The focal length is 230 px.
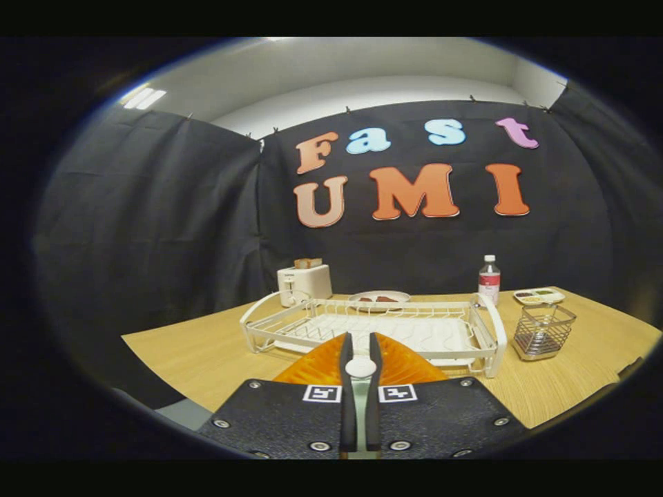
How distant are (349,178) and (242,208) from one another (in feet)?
1.82

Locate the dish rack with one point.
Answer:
(376,328)

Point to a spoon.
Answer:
(360, 367)

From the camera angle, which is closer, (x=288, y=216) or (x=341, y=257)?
(x=341, y=257)

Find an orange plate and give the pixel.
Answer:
(320,366)

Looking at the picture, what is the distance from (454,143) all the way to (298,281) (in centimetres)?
86.7

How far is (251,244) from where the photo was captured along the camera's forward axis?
1063mm

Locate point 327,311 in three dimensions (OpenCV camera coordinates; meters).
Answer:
(-0.015, 0.209, 0.632)

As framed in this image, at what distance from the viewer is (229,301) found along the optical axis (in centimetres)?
96.4

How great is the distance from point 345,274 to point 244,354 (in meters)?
0.62

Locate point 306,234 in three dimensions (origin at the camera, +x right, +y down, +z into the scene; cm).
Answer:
(-11.6, -7.5, 102.9)

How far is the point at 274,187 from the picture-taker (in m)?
1.12

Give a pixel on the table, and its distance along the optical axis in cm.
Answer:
(204,353), 37.3 cm

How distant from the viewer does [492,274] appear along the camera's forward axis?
472 mm

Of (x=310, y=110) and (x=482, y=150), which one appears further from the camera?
(x=310, y=110)

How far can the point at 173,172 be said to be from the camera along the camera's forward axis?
760mm

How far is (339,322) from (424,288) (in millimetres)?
424

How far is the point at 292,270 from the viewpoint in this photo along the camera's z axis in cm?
70.3

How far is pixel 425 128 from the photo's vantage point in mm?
797

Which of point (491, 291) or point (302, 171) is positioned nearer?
point (491, 291)

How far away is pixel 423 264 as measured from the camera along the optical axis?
798 mm
